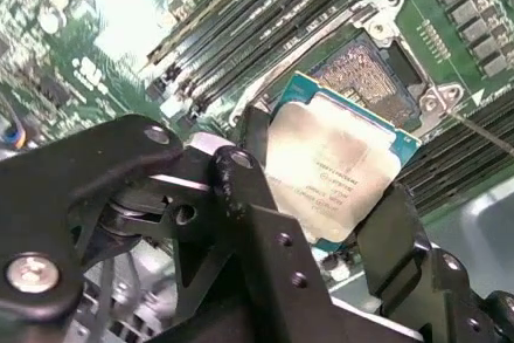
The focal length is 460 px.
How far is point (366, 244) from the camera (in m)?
0.15
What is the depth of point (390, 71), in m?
0.22
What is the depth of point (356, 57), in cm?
22.0
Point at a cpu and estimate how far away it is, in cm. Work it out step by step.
Location: (333, 165)
Edges: (267, 130), (380, 197)
Span in pixels = sqrt((380 - 267)**2 + (197 - 130)**2) = 131 px
Real span ~ 4.2 cm
Depth = focal length * real span / span in pixels = 460 * 4.2 / 131 = 14.7 cm
